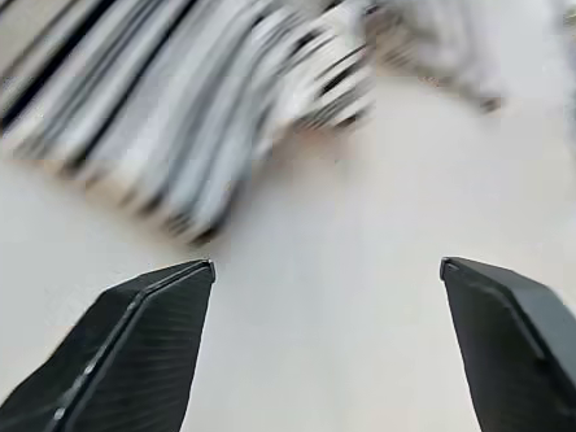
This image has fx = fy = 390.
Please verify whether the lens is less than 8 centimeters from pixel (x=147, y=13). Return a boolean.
false
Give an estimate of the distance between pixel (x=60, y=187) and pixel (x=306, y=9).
They're about 13.3 centimeters apart.
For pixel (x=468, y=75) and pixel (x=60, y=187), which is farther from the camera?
Pixel (x=468, y=75) lies farther out.
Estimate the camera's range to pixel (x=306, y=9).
It's roughly 18.9 centimeters from the lens.
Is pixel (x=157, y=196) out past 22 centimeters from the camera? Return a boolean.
false
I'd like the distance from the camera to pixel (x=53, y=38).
12.2 centimeters from the camera.
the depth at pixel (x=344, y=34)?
Estimated at 19.5 centimeters.
